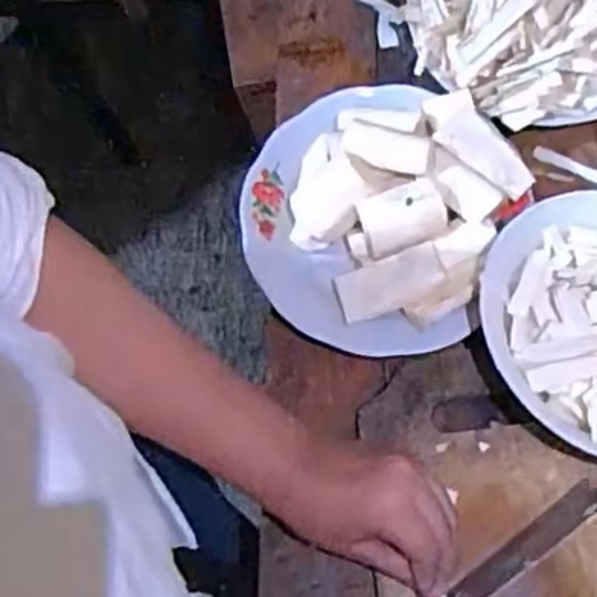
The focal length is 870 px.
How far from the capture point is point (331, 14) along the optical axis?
29.14 inches

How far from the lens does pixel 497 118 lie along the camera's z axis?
2.076ft

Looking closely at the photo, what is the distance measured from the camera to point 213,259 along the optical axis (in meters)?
1.517

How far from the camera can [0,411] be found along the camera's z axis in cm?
27.4

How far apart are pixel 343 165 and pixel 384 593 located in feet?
0.929

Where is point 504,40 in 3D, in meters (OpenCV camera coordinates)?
(0.156, -0.195, 0.628)

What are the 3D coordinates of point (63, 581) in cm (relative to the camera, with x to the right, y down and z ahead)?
(-6.8, 8.1, 27.4)

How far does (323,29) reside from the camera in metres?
0.738

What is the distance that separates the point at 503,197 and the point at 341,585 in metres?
0.281

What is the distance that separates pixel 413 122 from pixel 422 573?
0.309 metres

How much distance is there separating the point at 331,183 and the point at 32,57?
4.526ft

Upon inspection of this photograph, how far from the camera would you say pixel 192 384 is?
0.519 m

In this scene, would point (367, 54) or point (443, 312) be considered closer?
point (443, 312)

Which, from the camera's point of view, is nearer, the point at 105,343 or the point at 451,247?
the point at 105,343

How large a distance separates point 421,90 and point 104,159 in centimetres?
140.0

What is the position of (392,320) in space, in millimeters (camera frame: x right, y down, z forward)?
(65, 14, 602)

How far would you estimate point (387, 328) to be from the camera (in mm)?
601

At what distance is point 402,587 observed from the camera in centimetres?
56.5

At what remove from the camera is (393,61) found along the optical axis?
713mm

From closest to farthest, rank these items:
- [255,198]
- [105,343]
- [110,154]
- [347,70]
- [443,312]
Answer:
[105,343], [443,312], [255,198], [347,70], [110,154]

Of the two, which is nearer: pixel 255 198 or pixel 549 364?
pixel 549 364

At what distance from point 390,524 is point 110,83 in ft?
4.932

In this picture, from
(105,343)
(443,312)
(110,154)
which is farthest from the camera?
(110,154)
